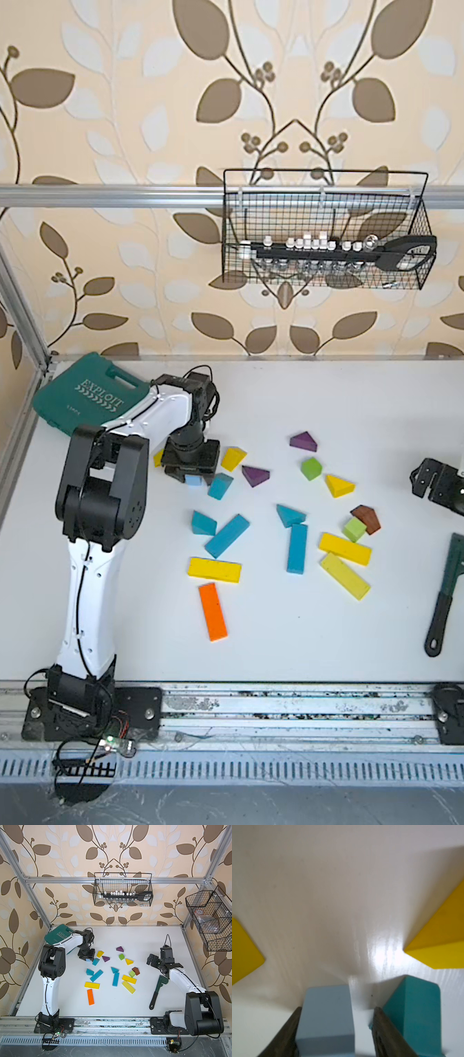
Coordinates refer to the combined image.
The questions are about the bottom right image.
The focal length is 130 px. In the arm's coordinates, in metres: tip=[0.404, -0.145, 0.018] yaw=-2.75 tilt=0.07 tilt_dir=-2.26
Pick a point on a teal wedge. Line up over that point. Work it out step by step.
Teal wedge: at (415, 1006)
Spot straight below the gripper: (338, 1008)
Offset right in the picture ≈ 0.048 m
Offset up in the picture ≈ 0.015 m
Picture right, in the arm's axes = (cos(yaw), sin(yaw)) = (cos(-2.75), sin(-2.75)) = (-0.924, -0.382)
Picture up, in the arm's axes = (-sin(yaw), cos(yaw)) = (0.382, -0.924)
Move = offset right × picture right + offset up × picture up = 0.048 × (-0.924, -0.382) + 0.015 × (0.382, -0.924) = (-0.039, -0.032) m
Goal = tip + move = (0.404, -0.145) + (-0.039, -0.032) = (0.365, -0.177) m
Distance to move = √((-0.039)² + (-0.032)²) = 0.050 m
Lined up before the move (within 0.02 m)? 0.050 ≥ 0.02, so no
